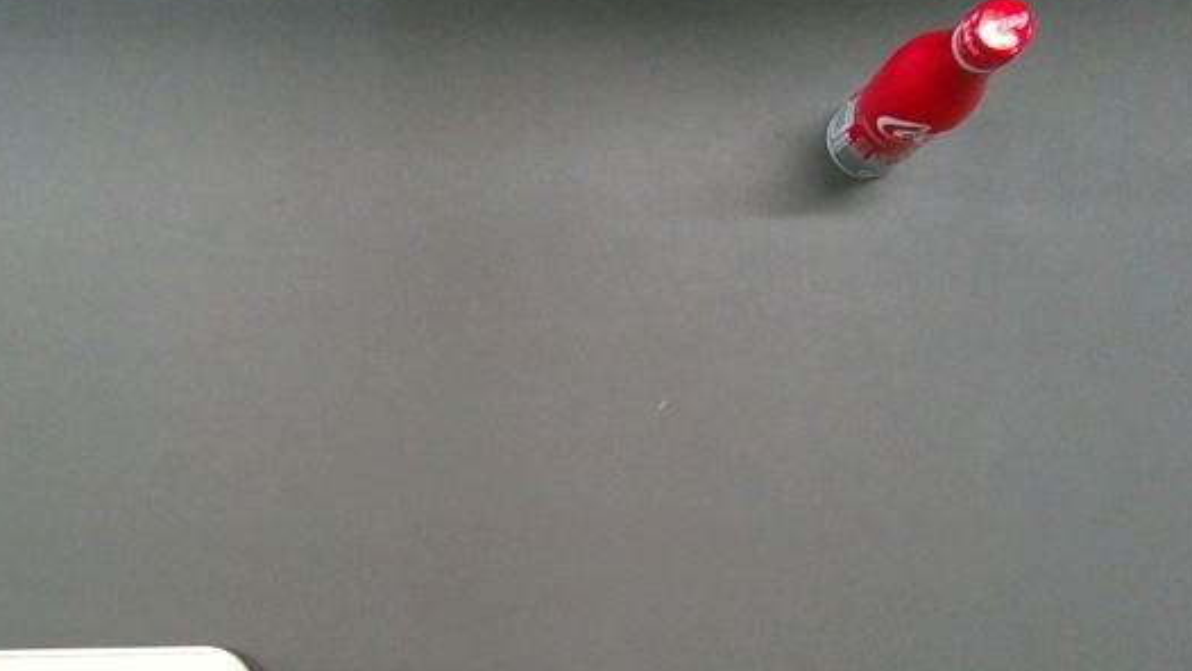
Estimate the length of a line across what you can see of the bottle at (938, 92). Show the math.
True size ≈ 5.0 cm
Edges: (897, 51), (965, 118)
Size in pixels = √((965 - 897)² + (118 - 51)²) = 95 px
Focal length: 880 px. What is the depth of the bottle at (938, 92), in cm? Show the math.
Distance from the camera = focal length × true size / size in pixels = 880 × 5.0 / 95 = 46.3 cm
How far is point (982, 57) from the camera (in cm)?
40.0
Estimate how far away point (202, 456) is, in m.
0.593
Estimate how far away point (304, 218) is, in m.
0.581
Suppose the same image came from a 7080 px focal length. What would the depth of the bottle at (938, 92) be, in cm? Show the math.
Distance from the camera = focal length × true size / size in pixels = 7080 × 5.0 / 95 = 372.6 cm
